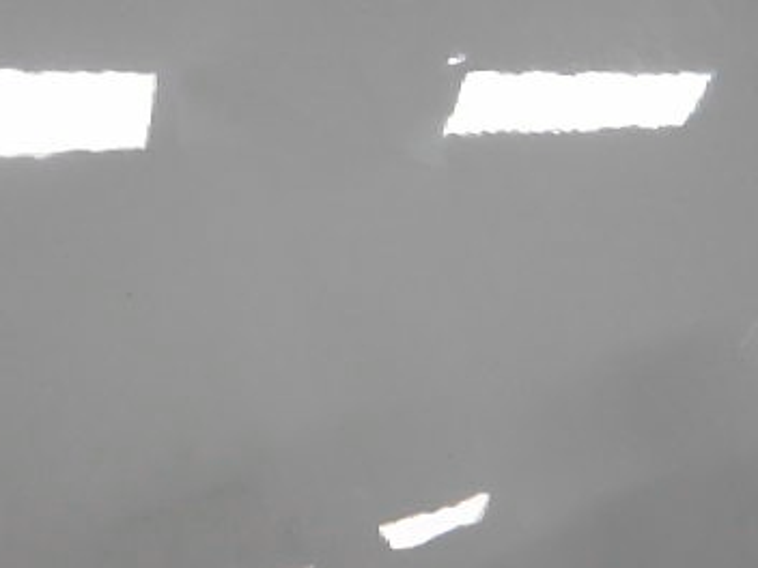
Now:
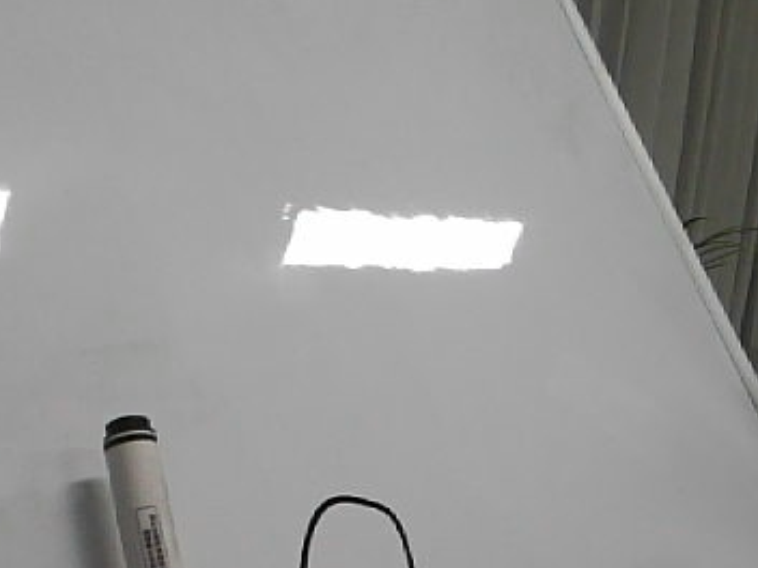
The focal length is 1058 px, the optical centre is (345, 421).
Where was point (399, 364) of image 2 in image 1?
[552, 446]
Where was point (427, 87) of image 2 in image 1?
[603, 52]
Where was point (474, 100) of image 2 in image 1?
[663, 58]
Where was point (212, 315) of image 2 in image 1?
[314, 428]
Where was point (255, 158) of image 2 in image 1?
[376, 196]
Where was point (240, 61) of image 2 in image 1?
[360, 64]
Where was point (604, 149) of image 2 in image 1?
out of view
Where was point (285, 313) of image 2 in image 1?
[408, 405]
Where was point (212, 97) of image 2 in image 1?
[322, 122]
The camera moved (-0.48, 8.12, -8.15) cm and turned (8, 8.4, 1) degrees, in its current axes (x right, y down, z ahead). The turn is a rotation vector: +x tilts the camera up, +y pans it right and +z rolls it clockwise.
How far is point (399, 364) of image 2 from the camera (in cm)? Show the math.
In image 1: (552, 446)
Lens distortion: small
Without the rotation = (552, 446) rotated by (-8, -8.4, -1) degrees = (397, 591)
Disparity in y = 591 - 364 = 227 px
Pixels from centre = 591 - 421 = 170 px
Depth = (focal length · move down - pixels from centre · move ahead) / disparity = (1058 · 8.12 - 170 · (-8.15)) / 227 = (8590.96 - (-1385.5)) / 227 = 9976.46 / 227 = 43.9 cm
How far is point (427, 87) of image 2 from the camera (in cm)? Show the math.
In image 1: (603, 52)
Lens distortion: small
Without the rotation = (603, 52) rotated by (-8, -8.4, -1) degrees = (432, 215)
Disparity in y = 215 - 87 = 128 px
Pixels from centre = 215 - 421 = -206 px
Depth = (focal length · move down - pixels from centre · move ahead) / disparity = (1058 · 8.12 - (-206) · (-8.15)) / 128 = (8590.96 - 1678.9) / 128 = 6912.06 / 128 = 54.0 cm
